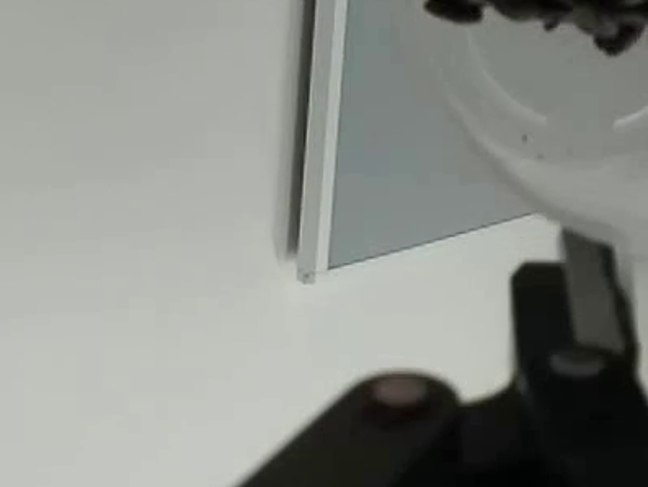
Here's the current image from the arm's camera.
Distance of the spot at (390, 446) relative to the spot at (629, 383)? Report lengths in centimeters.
3 cm
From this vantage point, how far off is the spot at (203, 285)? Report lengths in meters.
1.25 m
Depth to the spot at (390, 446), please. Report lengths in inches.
4 in
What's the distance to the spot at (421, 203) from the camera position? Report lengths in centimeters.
163 cm
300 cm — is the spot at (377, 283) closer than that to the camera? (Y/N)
Y
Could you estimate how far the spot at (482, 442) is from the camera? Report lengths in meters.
0.12 m
